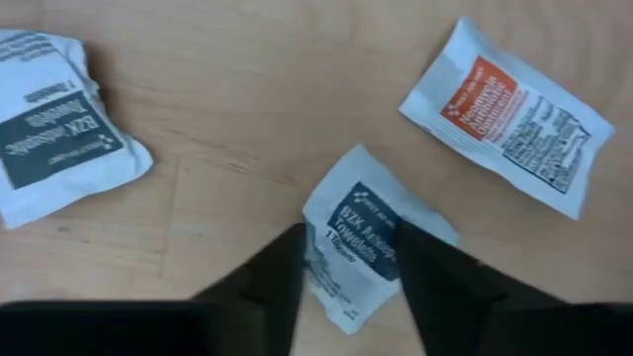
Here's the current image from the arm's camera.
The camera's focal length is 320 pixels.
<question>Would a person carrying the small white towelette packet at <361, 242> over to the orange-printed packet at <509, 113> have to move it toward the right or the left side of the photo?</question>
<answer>Right</answer>
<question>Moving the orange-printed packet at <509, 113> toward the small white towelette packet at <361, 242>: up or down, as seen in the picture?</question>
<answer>Down</answer>
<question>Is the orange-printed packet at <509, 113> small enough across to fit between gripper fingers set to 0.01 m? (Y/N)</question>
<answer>N</answer>
